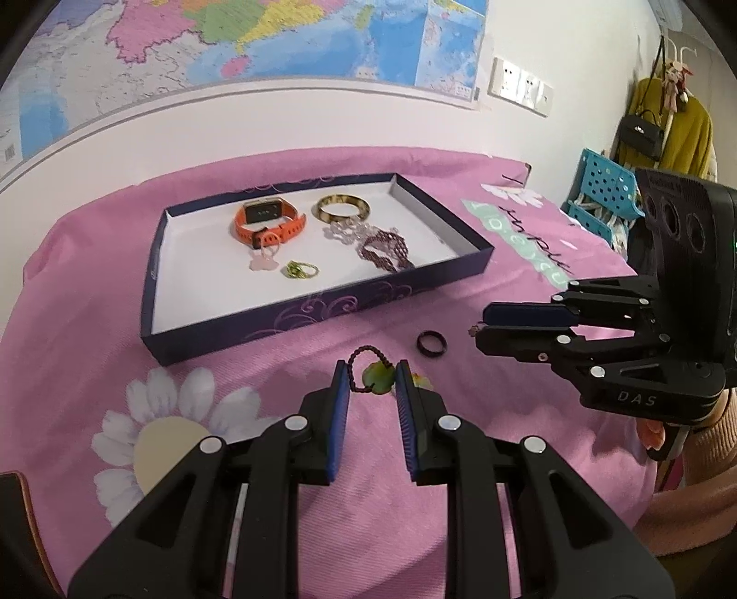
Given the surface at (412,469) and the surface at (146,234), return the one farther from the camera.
surface at (146,234)

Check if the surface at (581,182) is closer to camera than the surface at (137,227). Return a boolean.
false

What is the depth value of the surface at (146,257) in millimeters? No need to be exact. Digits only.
226

